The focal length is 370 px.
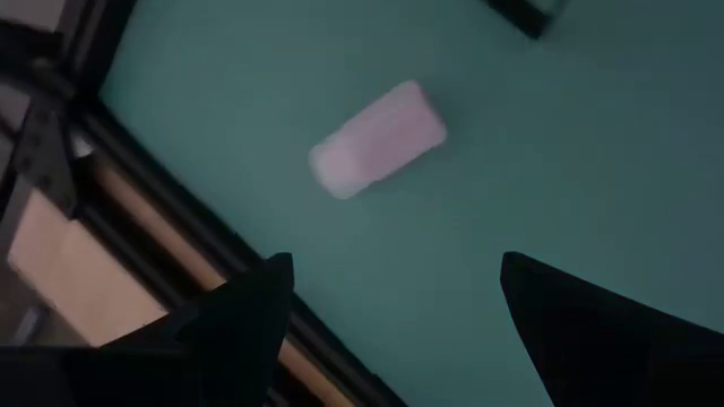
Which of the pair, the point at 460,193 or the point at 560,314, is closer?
the point at 560,314

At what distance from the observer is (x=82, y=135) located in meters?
0.242

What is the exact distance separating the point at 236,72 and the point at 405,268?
0.151 meters

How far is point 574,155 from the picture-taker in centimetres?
17.0

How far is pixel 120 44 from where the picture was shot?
0.238 meters

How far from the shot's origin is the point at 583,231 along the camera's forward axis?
0.576ft

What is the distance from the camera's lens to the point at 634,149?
163 mm

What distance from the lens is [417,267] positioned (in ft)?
0.673

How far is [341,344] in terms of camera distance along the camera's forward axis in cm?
22.9

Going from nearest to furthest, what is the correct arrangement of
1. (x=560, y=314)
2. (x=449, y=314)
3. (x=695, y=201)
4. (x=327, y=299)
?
(x=560, y=314), (x=695, y=201), (x=449, y=314), (x=327, y=299)

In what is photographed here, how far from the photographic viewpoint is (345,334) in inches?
8.96

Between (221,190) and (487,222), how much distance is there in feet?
0.536

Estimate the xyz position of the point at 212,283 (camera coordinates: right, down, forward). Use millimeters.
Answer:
(-102, 51, 244)

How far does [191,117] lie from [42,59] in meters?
0.104

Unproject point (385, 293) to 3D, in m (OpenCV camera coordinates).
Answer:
(0.012, 0.051, 0.214)

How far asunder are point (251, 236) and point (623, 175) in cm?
20.6
